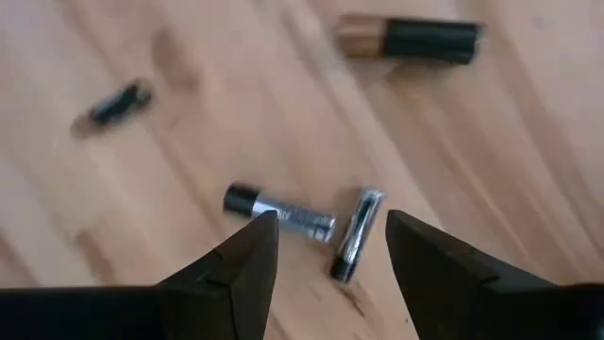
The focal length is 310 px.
> Left or right of the gripper: the copper-and-black battery at (407, 38)?
right
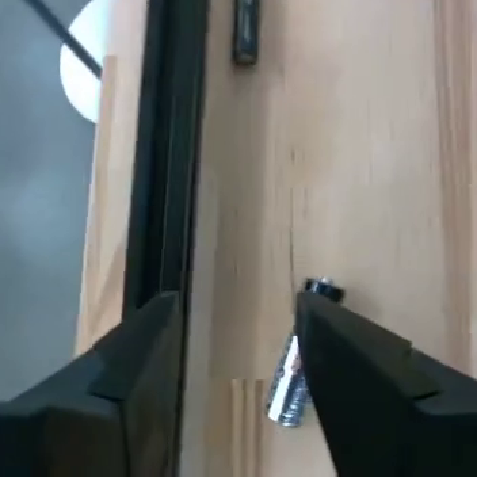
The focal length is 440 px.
> Left or right of the gripper: the battery at (286, 382)?
right
